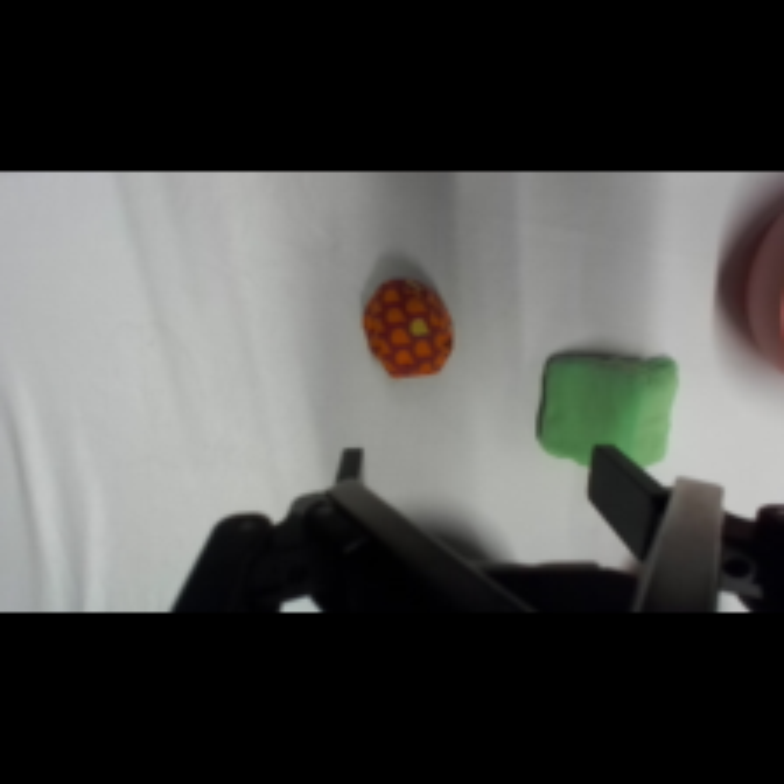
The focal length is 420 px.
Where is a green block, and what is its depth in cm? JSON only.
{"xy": [589, 400], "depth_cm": 31.0}
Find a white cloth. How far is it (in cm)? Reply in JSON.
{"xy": [180, 355], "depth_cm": 33.0}
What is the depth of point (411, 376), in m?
0.290
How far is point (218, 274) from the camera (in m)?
0.313
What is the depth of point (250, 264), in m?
0.311
